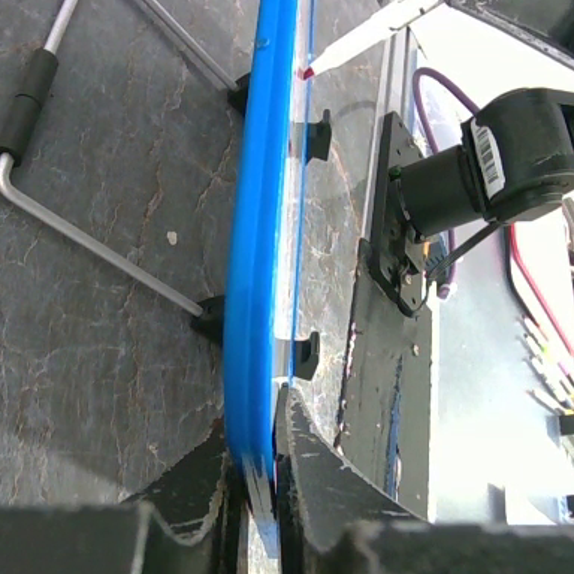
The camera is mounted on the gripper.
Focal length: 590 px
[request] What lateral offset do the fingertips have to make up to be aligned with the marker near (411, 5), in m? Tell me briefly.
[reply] About 0.058 m to the right, I think.
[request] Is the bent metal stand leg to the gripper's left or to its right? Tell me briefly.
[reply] Confirmed: left.
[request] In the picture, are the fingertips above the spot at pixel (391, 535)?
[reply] Yes.
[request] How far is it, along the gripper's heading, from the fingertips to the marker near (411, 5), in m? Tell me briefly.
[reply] Still 0.157 m.
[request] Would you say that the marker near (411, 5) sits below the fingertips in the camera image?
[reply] No.
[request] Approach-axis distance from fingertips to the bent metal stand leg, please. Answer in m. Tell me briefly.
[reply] The bent metal stand leg is 0.133 m ahead.
